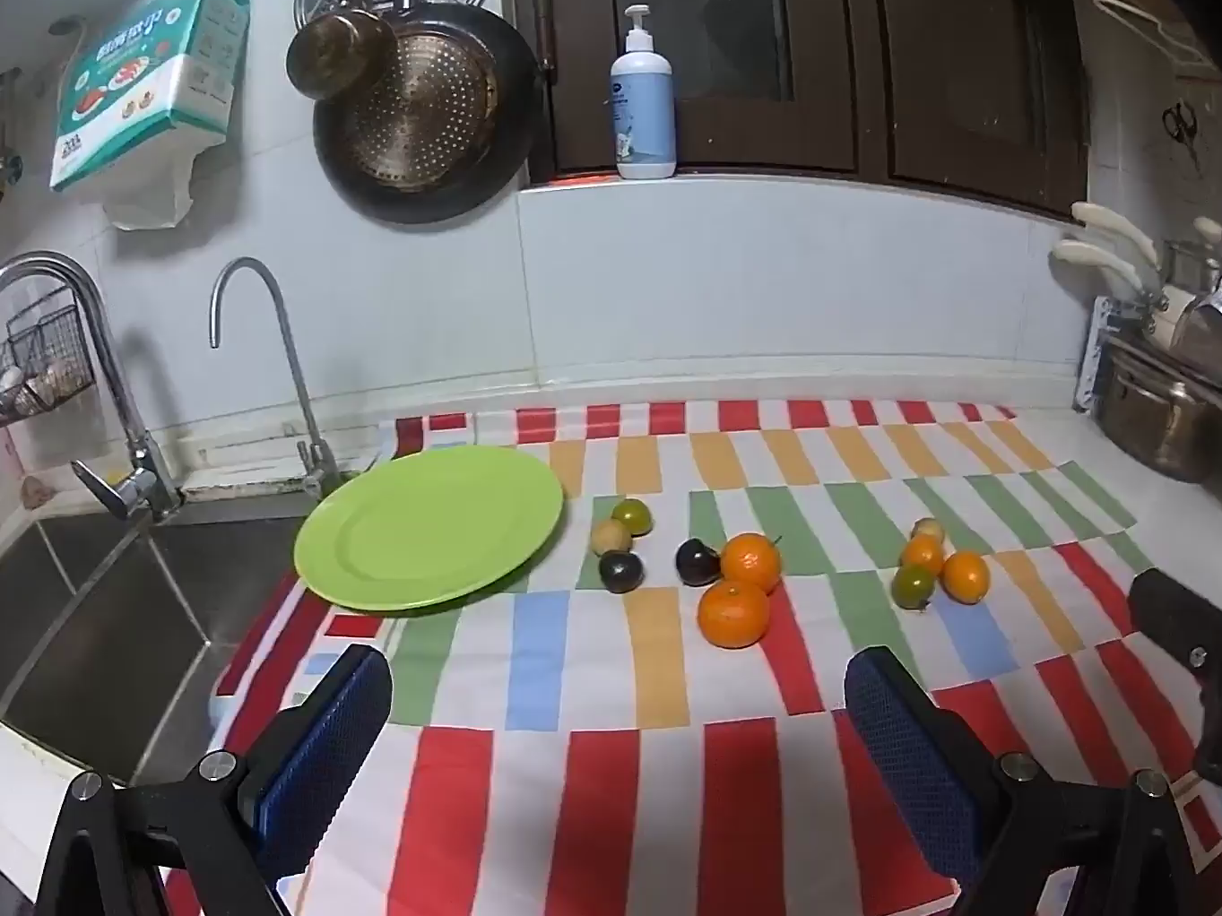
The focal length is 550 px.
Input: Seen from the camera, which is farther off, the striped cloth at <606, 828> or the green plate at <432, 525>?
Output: That would be the green plate.
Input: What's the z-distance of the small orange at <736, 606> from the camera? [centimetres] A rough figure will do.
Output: Estimated at 29 centimetres.
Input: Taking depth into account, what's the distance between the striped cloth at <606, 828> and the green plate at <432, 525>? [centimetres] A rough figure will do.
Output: About 28 centimetres, straight-line.
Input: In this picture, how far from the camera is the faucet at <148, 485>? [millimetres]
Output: The camera is 476 millimetres from the faucet at <148, 485>.
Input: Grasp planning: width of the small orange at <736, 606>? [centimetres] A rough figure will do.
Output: Probably around 4 centimetres.
